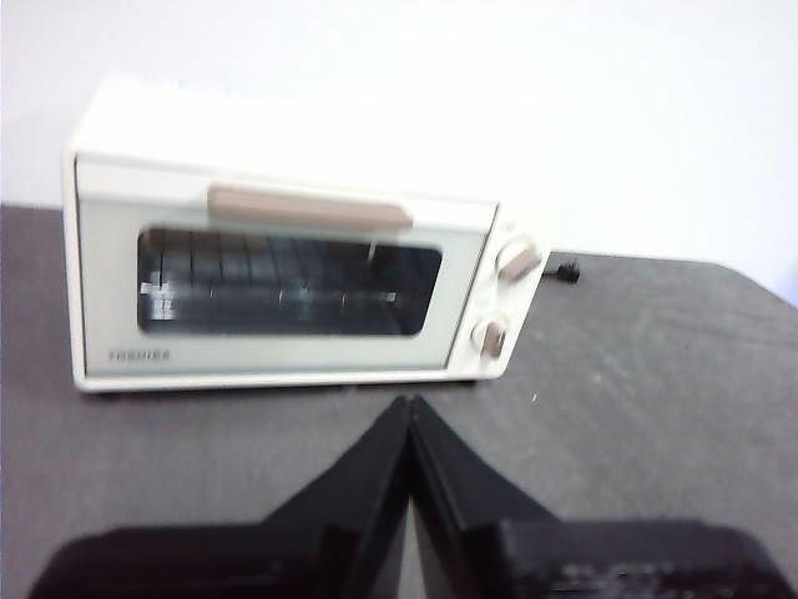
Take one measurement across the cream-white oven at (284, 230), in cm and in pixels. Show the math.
True span ≈ 34.4 cm
Edges: (65, 237), (547, 222)
Apparent span = √((547 - 65)² + (237 - 222)²) = 482 px
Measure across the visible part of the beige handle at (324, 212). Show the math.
True span ≈ 13.3 cm
Edges: (208, 200), (412, 222)
Apparent span = √((412 - 208)² + (222 - 200)²) = 205 px
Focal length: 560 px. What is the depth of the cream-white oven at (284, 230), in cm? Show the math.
Depth = focal length × true span / apparent span = 560 × 34.4 / 482 = 40.0 cm
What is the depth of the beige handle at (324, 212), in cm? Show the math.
Depth = focal length × true span / apparent span = 560 × 13.3 / 205 = 36.3 cm
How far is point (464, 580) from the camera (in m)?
0.070
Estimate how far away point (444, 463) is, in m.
0.096
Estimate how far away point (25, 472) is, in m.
0.381
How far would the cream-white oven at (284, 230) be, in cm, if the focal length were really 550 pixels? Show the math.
Depth = focal length × true span / apparent span = 550 × 34.4 / 482 = 39.3 cm
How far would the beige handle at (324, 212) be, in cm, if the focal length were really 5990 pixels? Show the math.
Depth = focal length × true span / apparent span = 5990 × 13.3 / 205 = 388.6 cm
